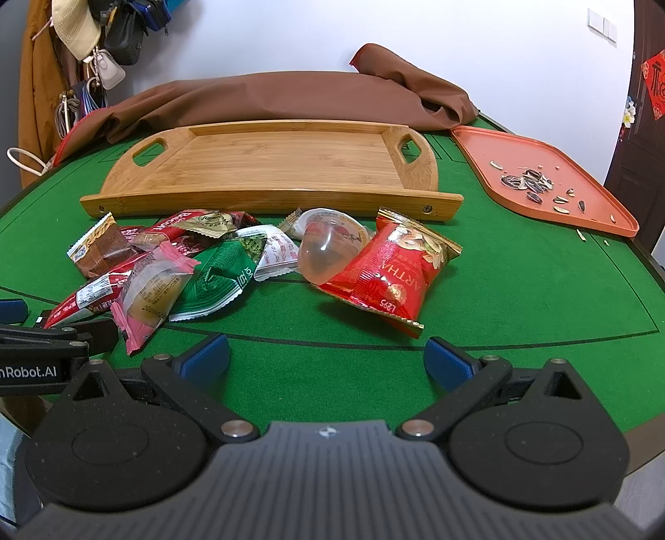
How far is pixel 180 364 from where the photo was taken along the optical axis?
8.9cm

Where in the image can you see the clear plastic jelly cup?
(328, 254)

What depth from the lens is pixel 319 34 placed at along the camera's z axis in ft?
2.67

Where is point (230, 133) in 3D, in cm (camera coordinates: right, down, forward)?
(-15.5, -20.6, 44.1)

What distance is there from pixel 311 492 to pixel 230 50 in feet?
3.88

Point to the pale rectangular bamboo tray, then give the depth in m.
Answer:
[287, 166], 0.326 m

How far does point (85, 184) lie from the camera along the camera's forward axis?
34.9 centimetres

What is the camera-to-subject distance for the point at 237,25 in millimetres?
797

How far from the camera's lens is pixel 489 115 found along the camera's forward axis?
91.9cm

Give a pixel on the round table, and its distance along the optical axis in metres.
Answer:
(520, 299), 0.189 metres

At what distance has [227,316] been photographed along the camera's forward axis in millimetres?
175

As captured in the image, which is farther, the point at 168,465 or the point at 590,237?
the point at 590,237

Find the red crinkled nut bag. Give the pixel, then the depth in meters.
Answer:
[387, 270], 0.165 meters

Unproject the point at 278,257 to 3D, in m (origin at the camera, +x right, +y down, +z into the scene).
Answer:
(-0.032, -0.004, 0.196)

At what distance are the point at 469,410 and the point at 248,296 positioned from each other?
152mm

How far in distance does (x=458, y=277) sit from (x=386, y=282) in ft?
0.25

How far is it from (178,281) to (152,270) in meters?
0.02

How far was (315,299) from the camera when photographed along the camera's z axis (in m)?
0.19

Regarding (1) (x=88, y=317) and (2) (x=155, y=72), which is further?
(2) (x=155, y=72)

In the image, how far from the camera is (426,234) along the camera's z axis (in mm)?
189
